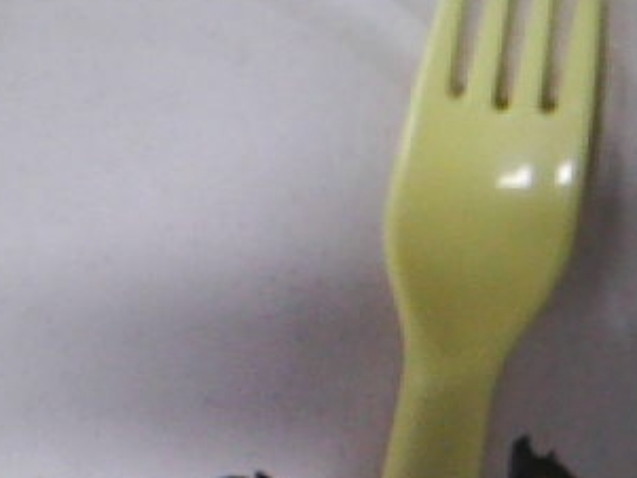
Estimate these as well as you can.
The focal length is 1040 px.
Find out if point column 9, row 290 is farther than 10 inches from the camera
No.
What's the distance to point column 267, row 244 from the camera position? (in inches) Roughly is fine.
About 6 inches.
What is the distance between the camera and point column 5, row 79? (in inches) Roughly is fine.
About 6 inches.
